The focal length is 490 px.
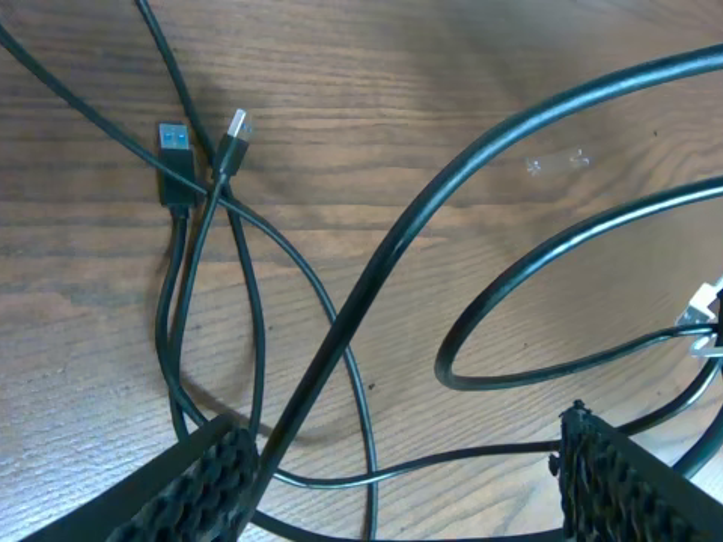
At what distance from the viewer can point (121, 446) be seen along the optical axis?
0.22m

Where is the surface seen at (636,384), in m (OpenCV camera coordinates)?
(0.241, 0.100, 0.405)

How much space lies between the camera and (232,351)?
0.24m

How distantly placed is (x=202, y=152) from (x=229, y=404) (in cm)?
12.4

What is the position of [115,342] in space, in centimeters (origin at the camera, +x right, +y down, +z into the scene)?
(-10.5, 3.1, 22.1)

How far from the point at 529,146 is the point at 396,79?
12.6cm

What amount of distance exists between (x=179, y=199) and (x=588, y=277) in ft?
1.03

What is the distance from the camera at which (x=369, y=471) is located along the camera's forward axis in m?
0.27

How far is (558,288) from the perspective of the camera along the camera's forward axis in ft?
1.21

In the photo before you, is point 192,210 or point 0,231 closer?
point 0,231

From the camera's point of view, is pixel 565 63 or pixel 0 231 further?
pixel 565 63

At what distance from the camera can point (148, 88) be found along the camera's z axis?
0.793 ft

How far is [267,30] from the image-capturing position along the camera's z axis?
27.6cm

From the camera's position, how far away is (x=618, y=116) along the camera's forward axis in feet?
1.47

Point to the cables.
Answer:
[377,282]

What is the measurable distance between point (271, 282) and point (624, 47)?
444mm

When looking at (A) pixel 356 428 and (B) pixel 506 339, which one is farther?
(B) pixel 506 339

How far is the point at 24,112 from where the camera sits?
21.7 centimetres
